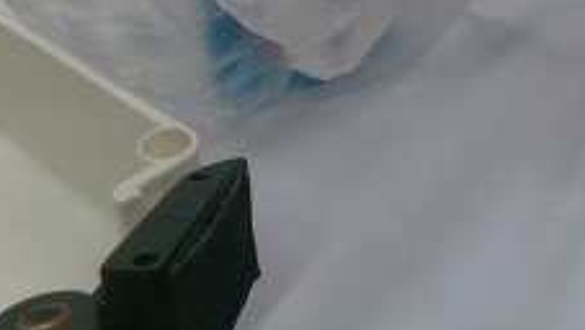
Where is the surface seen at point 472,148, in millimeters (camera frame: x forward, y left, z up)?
(306, -102, 9)

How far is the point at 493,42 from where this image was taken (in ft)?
1.279

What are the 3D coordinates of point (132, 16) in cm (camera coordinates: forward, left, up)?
(26.5, 7.1, 6.7)

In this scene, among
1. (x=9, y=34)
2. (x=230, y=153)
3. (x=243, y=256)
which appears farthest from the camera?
(x=230, y=153)

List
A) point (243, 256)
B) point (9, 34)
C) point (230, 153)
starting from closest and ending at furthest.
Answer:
point (243, 256) < point (9, 34) < point (230, 153)

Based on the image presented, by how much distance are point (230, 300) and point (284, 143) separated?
0.734ft

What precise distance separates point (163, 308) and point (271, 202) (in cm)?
20.8

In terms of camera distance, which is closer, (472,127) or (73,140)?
(73,140)

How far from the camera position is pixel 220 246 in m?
0.087

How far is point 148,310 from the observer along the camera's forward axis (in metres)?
0.072

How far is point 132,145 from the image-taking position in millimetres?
219

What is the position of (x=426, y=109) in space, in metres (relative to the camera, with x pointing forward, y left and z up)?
(0.332, -0.082, 0.034)

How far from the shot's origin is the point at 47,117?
26.6cm

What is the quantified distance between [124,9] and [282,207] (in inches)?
4.54

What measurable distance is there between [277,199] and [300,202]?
0.011 metres

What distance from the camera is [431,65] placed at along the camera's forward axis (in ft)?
1.211

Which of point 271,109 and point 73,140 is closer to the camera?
point 73,140

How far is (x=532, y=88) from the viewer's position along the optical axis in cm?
34.7

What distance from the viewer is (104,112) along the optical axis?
0.223 metres

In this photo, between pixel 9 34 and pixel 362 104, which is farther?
pixel 362 104

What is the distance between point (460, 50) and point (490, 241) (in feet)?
0.578

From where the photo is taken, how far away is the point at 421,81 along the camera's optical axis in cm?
35.6

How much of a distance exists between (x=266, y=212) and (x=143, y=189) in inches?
4.18
